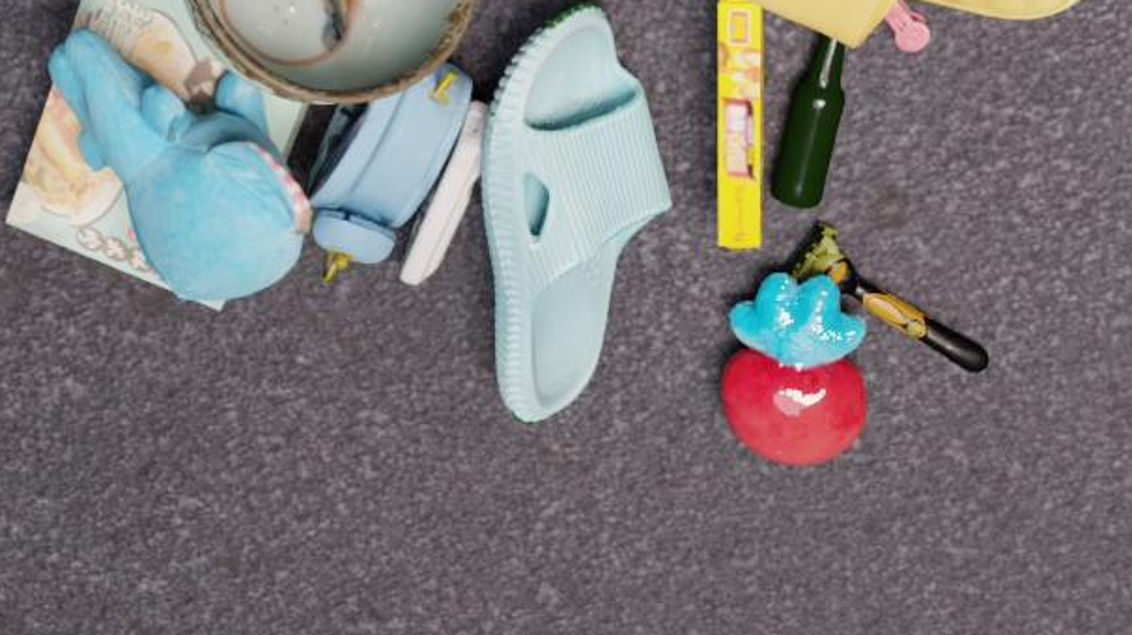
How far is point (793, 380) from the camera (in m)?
1.042
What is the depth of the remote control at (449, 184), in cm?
103.2
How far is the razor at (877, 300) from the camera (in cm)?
107.8
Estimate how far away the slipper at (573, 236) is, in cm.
102.3
